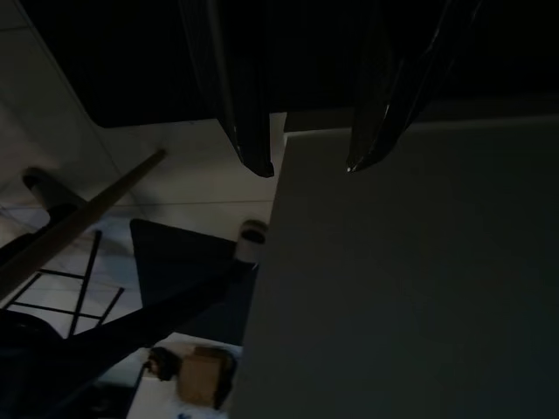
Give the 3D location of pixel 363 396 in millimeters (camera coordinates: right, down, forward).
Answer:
(91, 201, 376)

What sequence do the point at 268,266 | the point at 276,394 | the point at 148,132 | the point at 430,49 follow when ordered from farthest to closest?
the point at 148,132
the point at 268,266
the point at 276,394
the point at 430,49

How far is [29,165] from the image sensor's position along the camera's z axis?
1.068 m

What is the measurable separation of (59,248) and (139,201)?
0.467 meters

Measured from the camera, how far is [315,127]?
78.1 centimetres

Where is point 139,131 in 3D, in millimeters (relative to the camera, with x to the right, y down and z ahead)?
(-380, -222, 922)

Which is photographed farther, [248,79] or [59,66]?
[59,66]

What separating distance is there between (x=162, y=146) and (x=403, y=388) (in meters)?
0.825

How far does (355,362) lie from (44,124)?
3.336ft

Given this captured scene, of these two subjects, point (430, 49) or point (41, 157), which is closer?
point (430, 49)

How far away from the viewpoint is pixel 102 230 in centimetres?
125.8

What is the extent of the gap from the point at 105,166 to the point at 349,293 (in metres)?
0.875

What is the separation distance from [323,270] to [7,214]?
4.339 ft

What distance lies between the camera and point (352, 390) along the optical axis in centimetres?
38.2

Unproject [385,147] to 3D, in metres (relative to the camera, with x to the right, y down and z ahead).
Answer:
(0.028, -0.018, 0.092)

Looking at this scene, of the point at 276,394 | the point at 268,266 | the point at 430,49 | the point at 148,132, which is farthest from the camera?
the point at 148,132

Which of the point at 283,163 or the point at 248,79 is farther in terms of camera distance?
the point at 283,163

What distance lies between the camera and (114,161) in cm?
100.9

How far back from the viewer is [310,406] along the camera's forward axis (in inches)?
14.81

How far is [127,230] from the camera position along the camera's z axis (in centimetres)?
123.7

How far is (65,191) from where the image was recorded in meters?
1.098

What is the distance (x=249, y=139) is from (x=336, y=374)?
0.379 meters

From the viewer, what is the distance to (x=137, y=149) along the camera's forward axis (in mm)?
966
